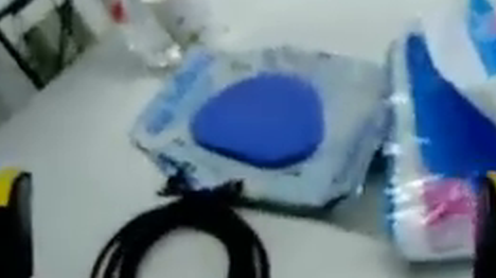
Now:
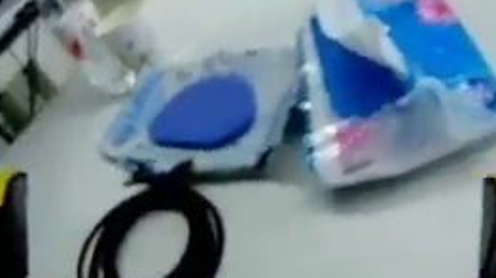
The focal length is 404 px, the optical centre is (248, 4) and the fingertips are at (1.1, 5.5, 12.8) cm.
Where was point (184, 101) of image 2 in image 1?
[236, 99]
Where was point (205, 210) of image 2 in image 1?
[250, 244]
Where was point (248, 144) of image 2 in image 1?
[312, 176]
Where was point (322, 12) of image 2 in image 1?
[429, 34]
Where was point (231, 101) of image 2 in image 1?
[294, 113]
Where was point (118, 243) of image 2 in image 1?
[139, 256]
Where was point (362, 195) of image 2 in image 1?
[444, 270]
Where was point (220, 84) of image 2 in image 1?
[282, 86]
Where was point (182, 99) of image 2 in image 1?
[234, 95]
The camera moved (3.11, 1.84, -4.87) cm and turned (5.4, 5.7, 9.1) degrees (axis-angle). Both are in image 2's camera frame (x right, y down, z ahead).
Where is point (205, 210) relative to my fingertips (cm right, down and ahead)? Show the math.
Same point in image 1: (250, 244)
Lens distortion: too large to triangulate
Depth ≈ 21.9 cm
Right of the camera ≈ -2.6 cm
Down from the camera ≈ 12.4 cm
Offset = (right, down, depth) - fingertips = (-2.6, 12.4, 21.9) - (1.1, 5.5, 12.8) = (-3.7, 6.9, 9.1) cm
Would closing now pinch that exact spot? no
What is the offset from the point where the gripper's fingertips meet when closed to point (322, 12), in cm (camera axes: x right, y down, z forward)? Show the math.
Same point in image 1: (429, 34)
Lens distortion: too large to triangulate
Depth ≈ 24.3 cm
Right of the camera = (x - centre x) · depth / focal length = (322 - 248) · 24.3 / 404 = 4.5 cm
Down from the camera = (y - centre y) · depth / focal length = (12 - 4) · 24.3 / 404 = 0.5 cm
Offset = (right, down, depth) - fingertips = (4.5, 0.5, 24.3) - (1.1, 5.5, 12.8) = (3.4, -5.0, 11.5) cm
Would closing now pinch that exact spot? no
